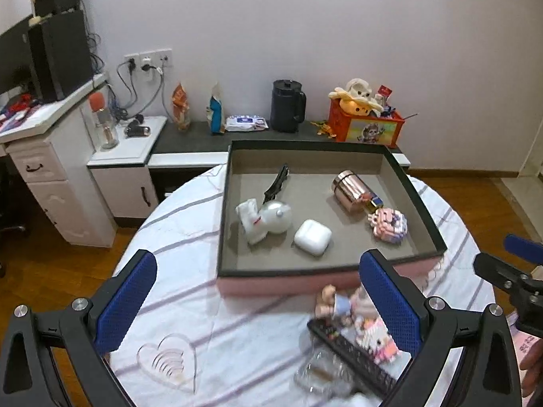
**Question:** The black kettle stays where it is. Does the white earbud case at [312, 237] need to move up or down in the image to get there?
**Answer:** Up

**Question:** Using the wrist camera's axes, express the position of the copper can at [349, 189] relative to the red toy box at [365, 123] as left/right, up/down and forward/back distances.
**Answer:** Left 0.351 meters / down 0.265 meters / back 0.658 meters

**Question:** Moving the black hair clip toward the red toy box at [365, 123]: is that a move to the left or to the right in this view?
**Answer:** Right

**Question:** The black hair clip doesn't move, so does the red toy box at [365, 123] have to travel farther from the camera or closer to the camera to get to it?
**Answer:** Closer

